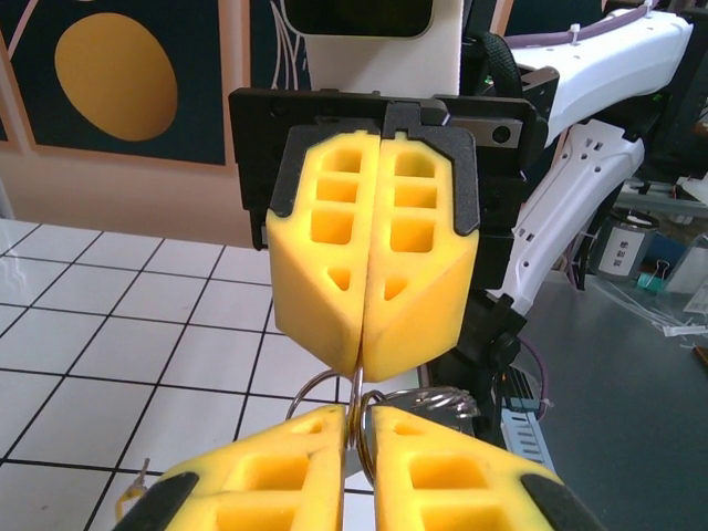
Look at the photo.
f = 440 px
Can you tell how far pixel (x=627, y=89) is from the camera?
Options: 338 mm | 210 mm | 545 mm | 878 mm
338 mm
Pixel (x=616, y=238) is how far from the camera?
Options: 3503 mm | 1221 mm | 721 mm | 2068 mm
721 mm
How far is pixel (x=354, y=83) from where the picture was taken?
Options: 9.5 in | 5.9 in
5.9 in
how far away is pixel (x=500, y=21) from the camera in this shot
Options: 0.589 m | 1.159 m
0.589 m
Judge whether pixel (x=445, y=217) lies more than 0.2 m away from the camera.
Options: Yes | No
No
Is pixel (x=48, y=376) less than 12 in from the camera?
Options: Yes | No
No
